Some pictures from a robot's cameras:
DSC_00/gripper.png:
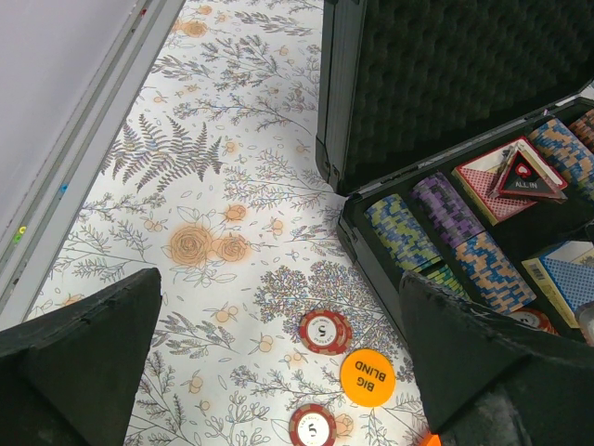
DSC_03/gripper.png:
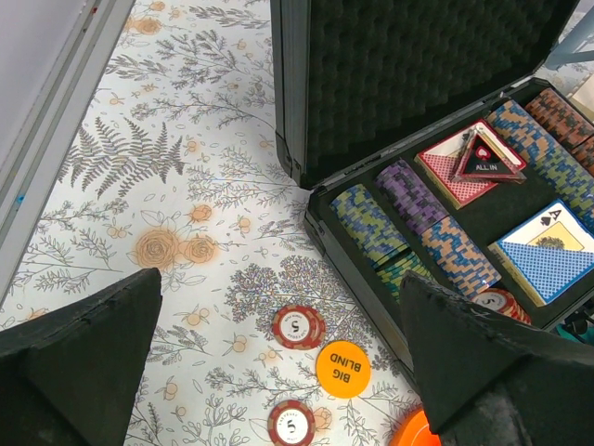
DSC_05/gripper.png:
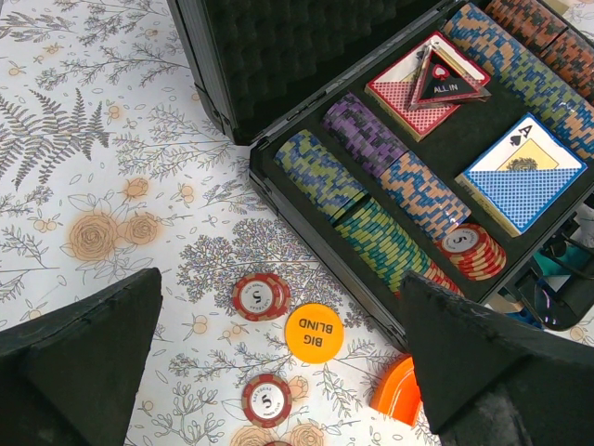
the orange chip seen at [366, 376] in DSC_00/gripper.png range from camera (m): 0.352
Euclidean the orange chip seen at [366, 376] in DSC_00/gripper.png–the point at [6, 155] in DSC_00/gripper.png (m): 0.426
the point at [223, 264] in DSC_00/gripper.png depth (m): 0.386
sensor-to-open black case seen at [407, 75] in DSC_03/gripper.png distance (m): 0.362
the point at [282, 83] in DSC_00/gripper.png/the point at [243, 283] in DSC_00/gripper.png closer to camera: point at [243, 283] in DSC_00/gripper.png
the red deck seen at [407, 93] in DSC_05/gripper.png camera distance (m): 0.339
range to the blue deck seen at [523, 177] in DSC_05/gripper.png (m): 0.324
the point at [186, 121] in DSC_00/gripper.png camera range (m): 0.453
